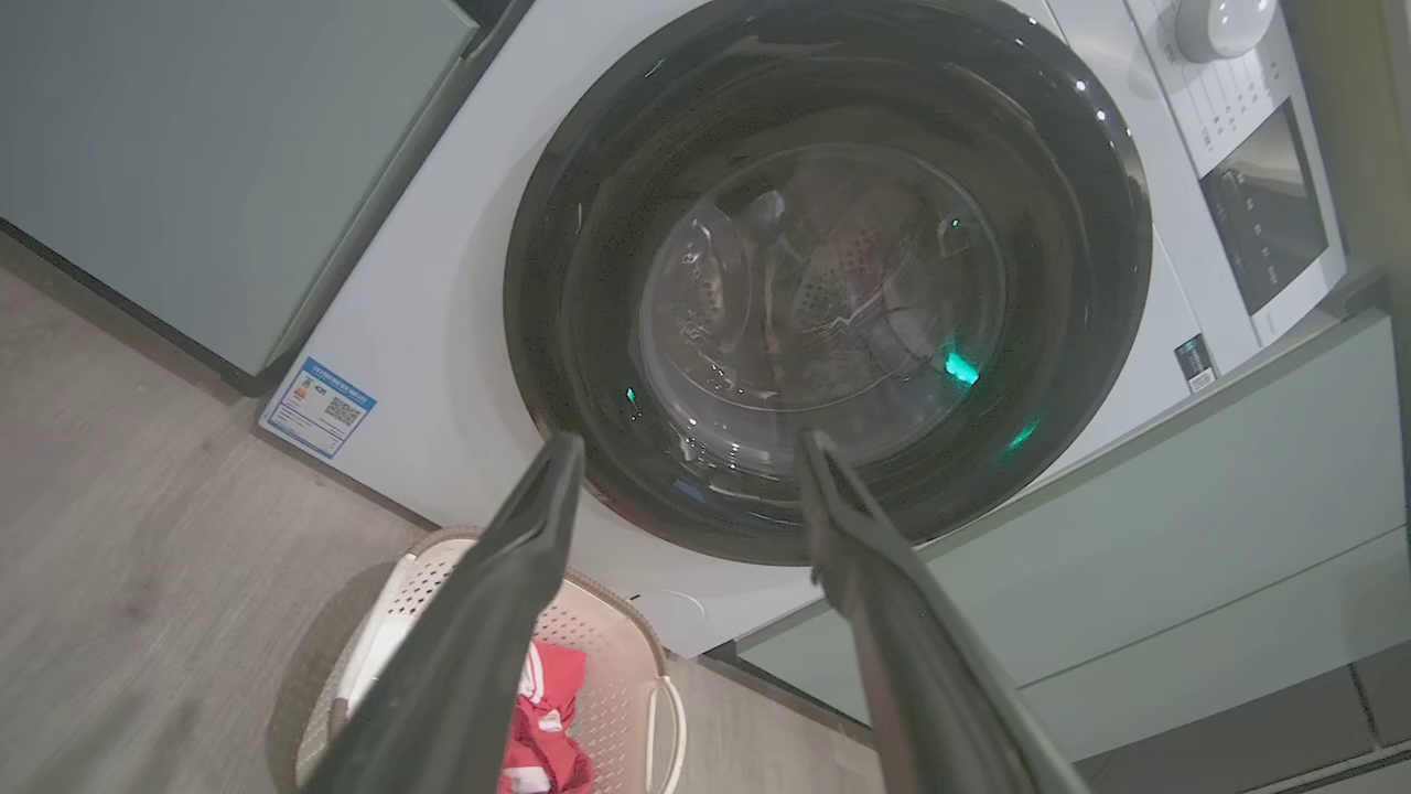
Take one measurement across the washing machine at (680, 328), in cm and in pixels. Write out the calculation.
Real span ≈ 84.3 cm
Edges: (316, 328), (1288, 328)
Apparent span = 1288 - 316 = 972 px
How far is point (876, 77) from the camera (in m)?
0.332
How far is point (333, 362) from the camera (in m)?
0.486
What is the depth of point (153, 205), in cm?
40.5
